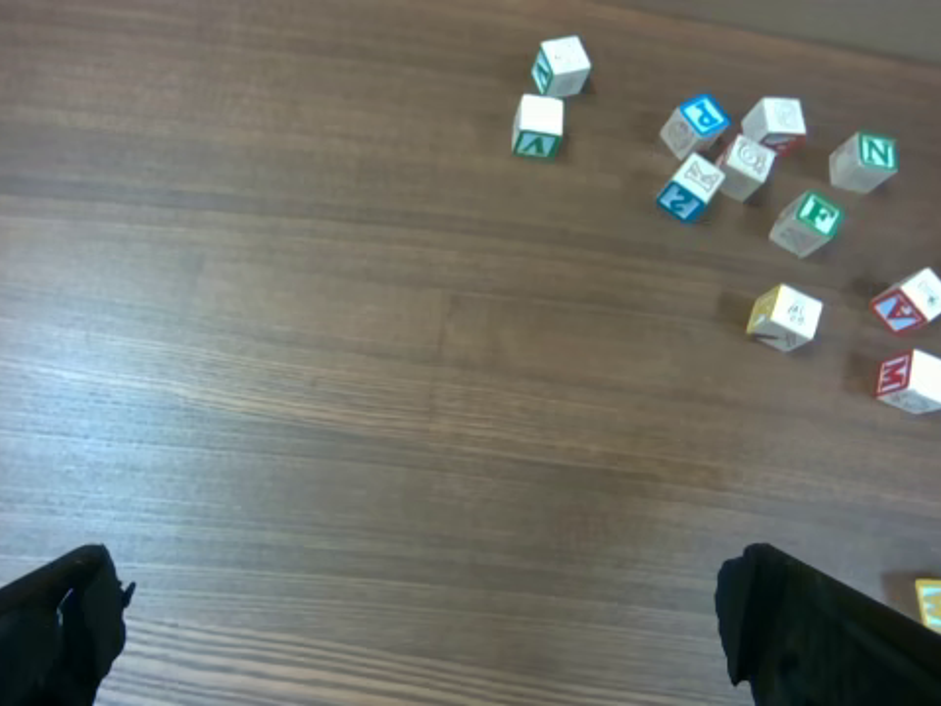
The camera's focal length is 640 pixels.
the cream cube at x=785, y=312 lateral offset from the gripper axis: right: 23.2 centimetres
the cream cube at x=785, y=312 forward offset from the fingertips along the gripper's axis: 31.4 centimetres
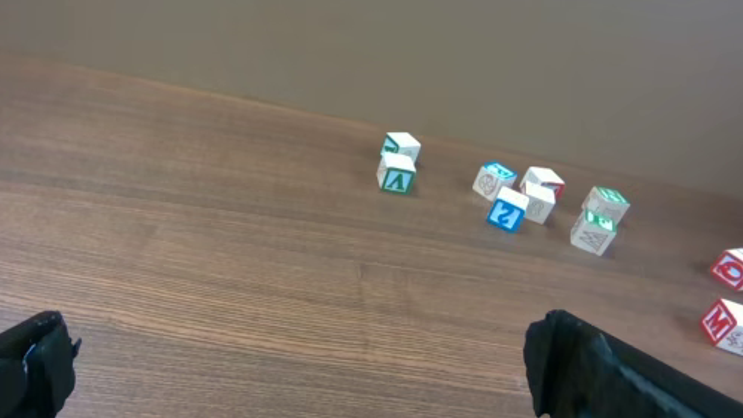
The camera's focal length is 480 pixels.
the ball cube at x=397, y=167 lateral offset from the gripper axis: right: 9.1 centimetres
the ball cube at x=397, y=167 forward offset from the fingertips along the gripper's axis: 36.6 centimetres
